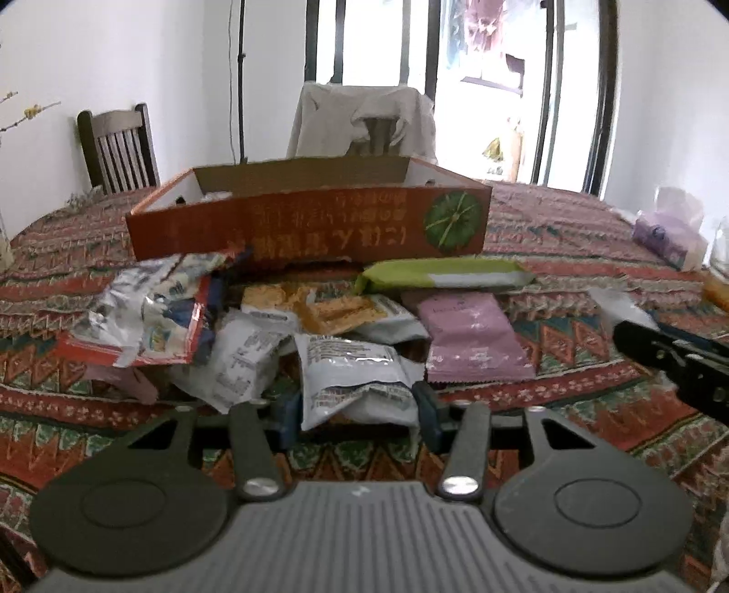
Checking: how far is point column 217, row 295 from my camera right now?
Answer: About 202mm
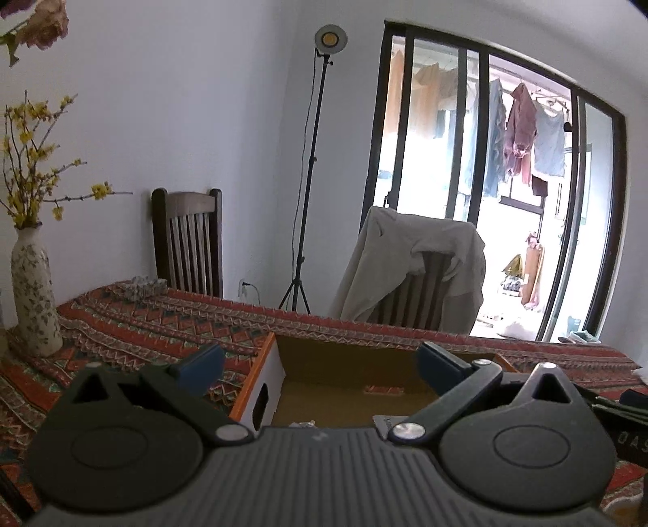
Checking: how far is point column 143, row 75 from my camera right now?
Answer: About 540mm
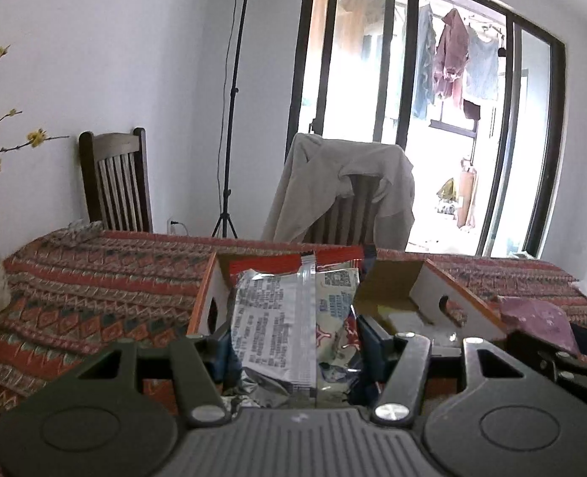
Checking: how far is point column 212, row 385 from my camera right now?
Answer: About 70mm
